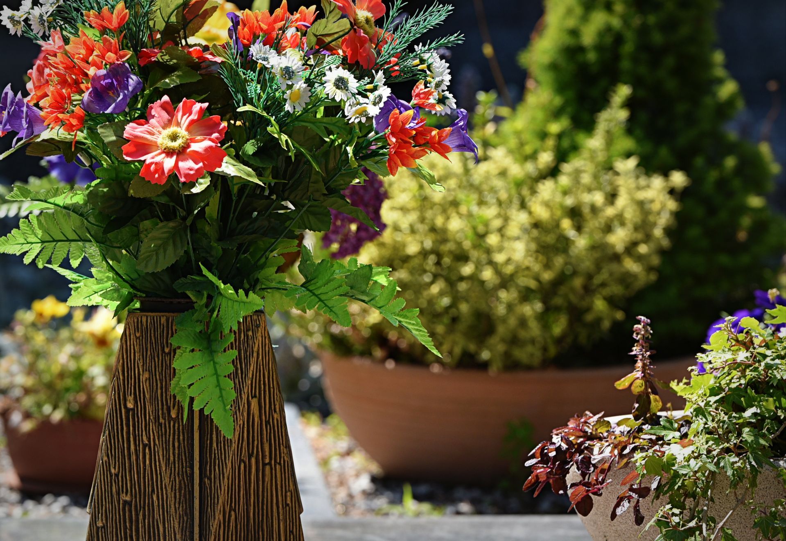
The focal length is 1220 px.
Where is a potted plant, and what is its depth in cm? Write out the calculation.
Location: (497, 304)
Edges: (362, 445), (632, 159)
Apparent size = √((632 - 362)² + (445 - 159)²) = 393 px
Actual size ≈ 48.5 cm
Depth = focal length × actual size / apparent size = 1220 × 48.5 / 393 = 150.6 cm
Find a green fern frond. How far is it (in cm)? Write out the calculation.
Location: (205, 369)
Edges: (189, 311), (224, 435)
Apparent size = √((224 - 189)² + (435 - 311)²) = 129 px
Actual size ≈ 8.8 cm
Depth = focal length × actual size / apparent size = 1220 × 8.8 / 129 = 83.2 cm
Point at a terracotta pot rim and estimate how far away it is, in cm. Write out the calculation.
Location: (479, 371)
Edges: (316, 353), (690, 359)
Apparent size = √((690 - 316)² + (359 - 353)²) = 374 px
Actual size ≈ 45.9 cm
Depth = focal length × actual size / apparent size = 1220 × 45.9 / 374 = 149.7 cm
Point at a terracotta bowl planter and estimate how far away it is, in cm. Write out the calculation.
Location: (464, 411)
Edges: (342, 418), (675, 396)
Apparent size = √((675 - 342)² + (418 - 396)²) = 334 px
Actual size ≈ 41.6 cm
Depth = focal length × actual size / apparent size = 1220 × 41.6 / 334 = 152.0 cm
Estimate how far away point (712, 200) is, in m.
1.630
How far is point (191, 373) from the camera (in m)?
0.826
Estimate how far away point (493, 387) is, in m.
1.483
